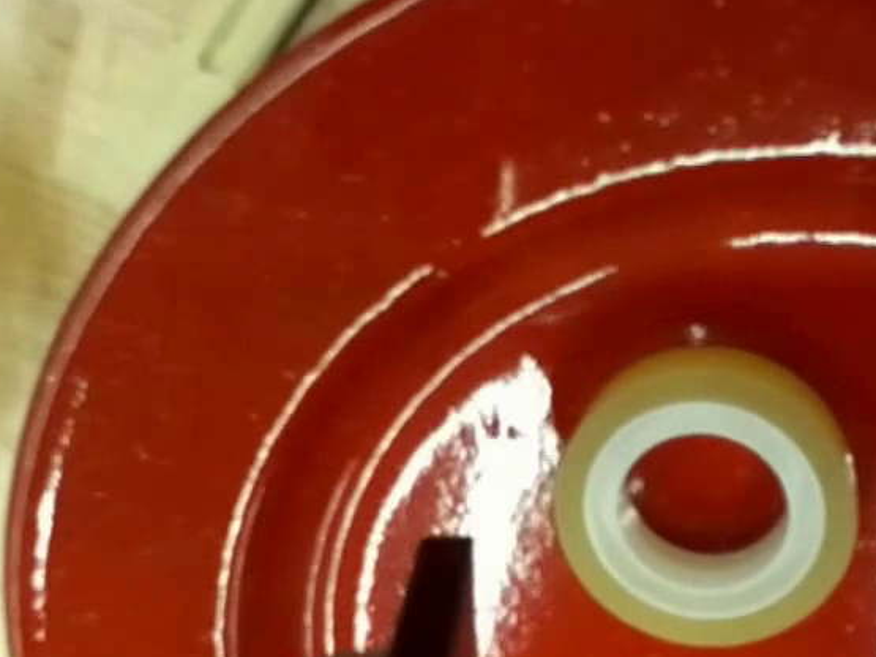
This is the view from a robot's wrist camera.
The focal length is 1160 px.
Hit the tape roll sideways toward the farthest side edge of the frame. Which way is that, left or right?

left

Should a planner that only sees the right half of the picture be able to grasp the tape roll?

yes

